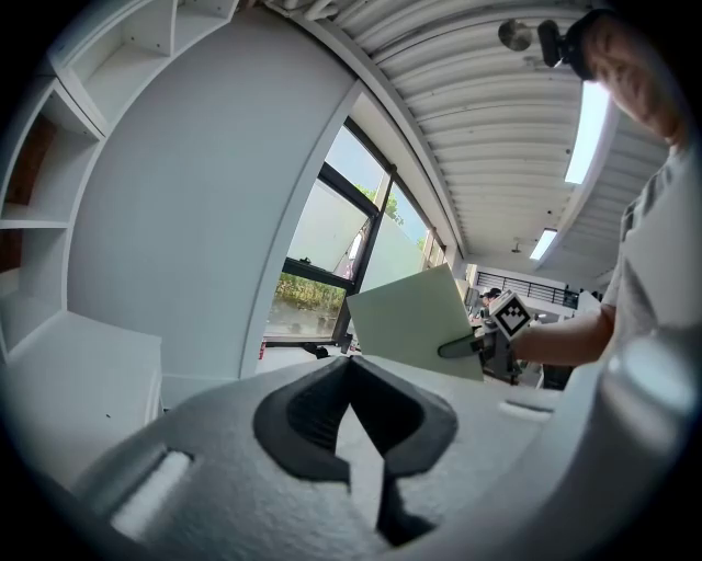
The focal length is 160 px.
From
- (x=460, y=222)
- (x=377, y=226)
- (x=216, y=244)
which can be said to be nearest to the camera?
(x=216, y=244)

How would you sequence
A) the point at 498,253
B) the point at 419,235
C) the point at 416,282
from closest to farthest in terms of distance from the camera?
the point at 416,282 → the point at 419,235 → the point at 498,253

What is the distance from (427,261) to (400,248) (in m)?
1.053

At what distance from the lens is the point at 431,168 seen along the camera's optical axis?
168.1 centimetres

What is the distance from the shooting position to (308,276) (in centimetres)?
133.2

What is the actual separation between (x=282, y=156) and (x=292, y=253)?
709 mm

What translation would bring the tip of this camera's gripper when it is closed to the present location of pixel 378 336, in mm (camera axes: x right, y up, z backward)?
(54, -73, -237)

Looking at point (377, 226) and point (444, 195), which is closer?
point (377, 226)

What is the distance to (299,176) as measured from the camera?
0.819 metres

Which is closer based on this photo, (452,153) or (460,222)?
(452,153)

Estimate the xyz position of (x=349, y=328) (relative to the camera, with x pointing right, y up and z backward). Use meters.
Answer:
(-0.015, -0.571, -1.869)

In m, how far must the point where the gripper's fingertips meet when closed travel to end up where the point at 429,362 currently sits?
0.280

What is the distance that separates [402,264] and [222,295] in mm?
2288

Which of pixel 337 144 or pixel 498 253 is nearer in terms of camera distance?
pixel 337 144

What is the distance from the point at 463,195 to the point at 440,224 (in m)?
0.706

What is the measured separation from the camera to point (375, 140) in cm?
144.6

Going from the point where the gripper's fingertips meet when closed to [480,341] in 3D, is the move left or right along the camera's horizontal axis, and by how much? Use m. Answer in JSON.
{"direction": "right", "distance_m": 0.239}

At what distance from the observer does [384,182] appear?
1.764 m

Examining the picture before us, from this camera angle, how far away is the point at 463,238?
3537mm

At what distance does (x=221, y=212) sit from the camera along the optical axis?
610 millimetres

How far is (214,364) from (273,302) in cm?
63.4

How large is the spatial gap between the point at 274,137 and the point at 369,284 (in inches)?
65.63

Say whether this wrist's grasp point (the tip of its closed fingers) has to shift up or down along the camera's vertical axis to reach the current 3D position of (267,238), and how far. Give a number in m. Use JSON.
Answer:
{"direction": "up", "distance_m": 0.266}

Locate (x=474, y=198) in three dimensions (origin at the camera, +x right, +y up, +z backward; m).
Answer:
(1.966, 1.280, -2.114)

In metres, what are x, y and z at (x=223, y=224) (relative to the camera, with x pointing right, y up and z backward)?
(-0.587, 0.255, -0.631)

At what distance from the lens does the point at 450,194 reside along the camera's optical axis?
226.8 cm

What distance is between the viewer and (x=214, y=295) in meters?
0.663
